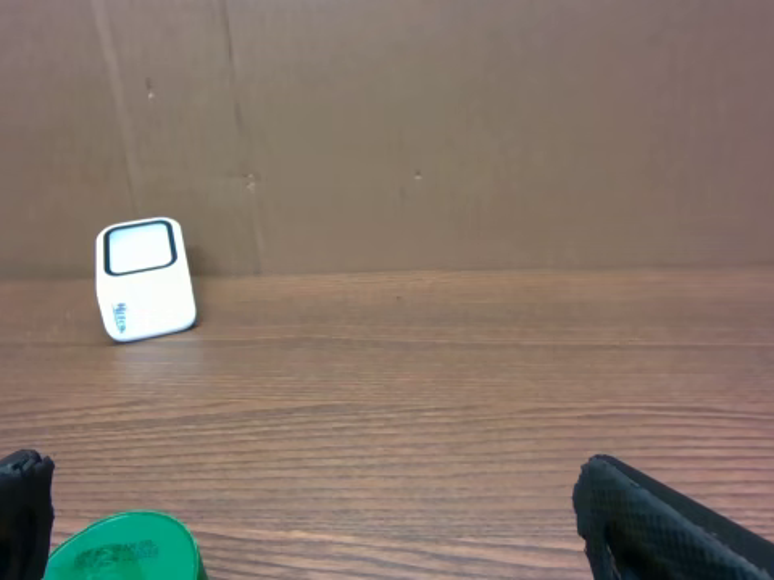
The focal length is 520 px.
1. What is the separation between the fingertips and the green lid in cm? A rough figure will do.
About 15cm straight-line.
